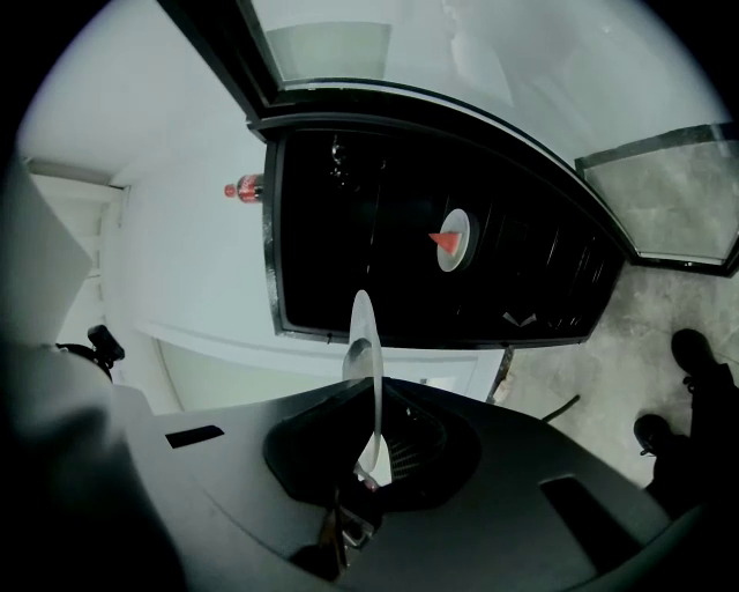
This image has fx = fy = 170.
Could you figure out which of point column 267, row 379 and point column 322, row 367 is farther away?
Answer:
point column 267, row 379
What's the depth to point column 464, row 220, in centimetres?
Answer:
33.3 cm.
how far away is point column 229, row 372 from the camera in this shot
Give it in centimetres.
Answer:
Point column 229, row 372 sits about 86.2 cm away.
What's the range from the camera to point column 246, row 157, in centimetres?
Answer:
Somewhere near 50.8 cm.
